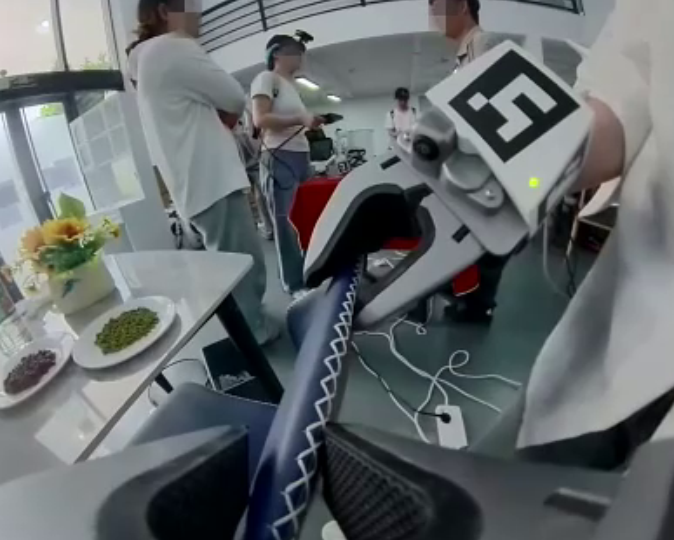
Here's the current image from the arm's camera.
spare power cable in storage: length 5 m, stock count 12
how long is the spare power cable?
5 m

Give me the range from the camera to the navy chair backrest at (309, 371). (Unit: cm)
11.1 cm.

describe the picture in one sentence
Two grippers are at a navy padded piece with white stitching, next to a white table with flowers and plates of small green and dark red items, while several people stand in the background.

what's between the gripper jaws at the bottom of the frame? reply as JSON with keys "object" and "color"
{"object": "padded edge with white zigzag stitching", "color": "navy blue"}

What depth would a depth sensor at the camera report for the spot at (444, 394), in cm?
99.7 cm.

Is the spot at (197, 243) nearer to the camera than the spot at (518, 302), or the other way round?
The spot at (518, 302).

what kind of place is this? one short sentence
It's a bright indoor room with large windows and an upper level with a railing.

